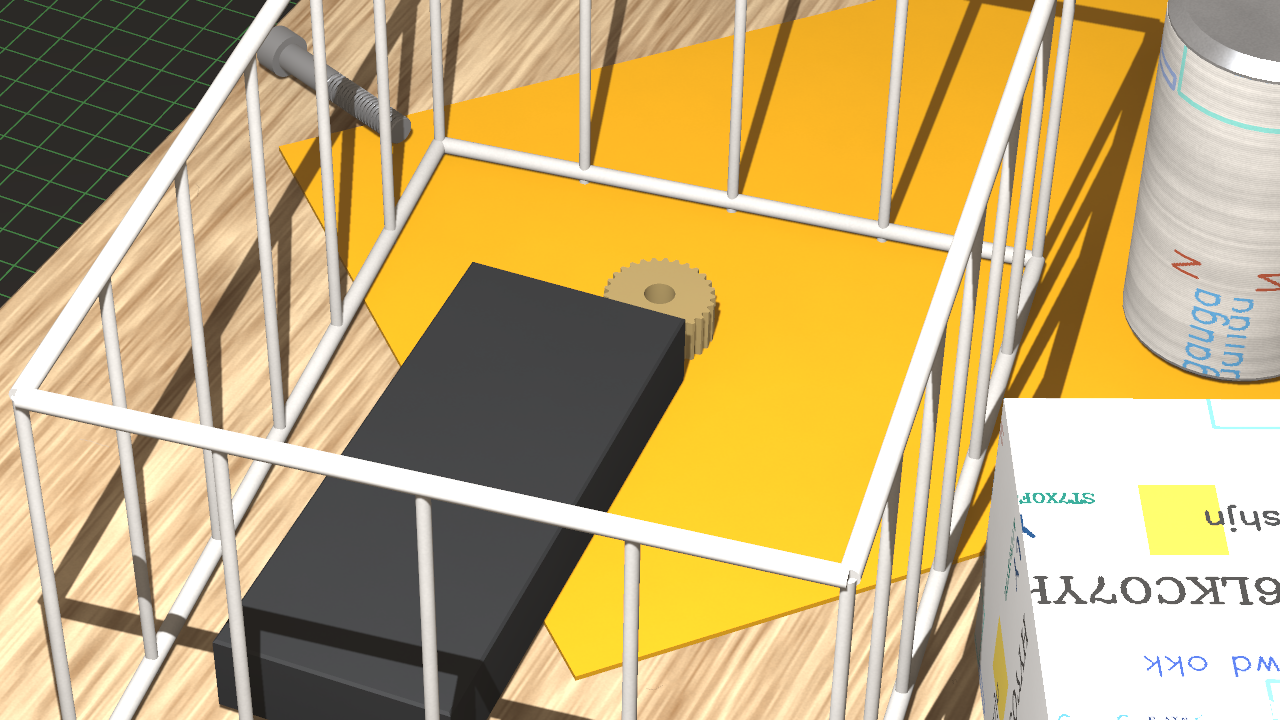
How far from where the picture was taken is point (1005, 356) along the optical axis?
980 millimetres

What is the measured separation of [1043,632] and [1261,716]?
5.6 cm

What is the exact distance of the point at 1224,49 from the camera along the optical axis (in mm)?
907

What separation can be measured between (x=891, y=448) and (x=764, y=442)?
21.9cm

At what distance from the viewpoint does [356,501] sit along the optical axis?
0.899 m

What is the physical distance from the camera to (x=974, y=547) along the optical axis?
3.040 feet

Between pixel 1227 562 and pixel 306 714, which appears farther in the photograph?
pixel 306 714

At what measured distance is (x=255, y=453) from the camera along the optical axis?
738 mm

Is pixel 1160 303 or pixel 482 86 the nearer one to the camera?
pixel 1160 303

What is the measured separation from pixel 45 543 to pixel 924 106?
1.345ft

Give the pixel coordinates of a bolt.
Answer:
(342, 91)

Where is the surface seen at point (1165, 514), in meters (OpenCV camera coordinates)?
(0.134, 0.039, 0.807)

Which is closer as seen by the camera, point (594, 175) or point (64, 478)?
point (64, 478)

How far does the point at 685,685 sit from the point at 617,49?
300 millimetres

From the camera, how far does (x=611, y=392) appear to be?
0.935 m

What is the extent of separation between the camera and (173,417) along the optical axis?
38.01 inches

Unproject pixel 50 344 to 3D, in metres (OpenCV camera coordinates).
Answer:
(-0.142, -0.004, 0.763)

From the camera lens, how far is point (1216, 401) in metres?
0.839
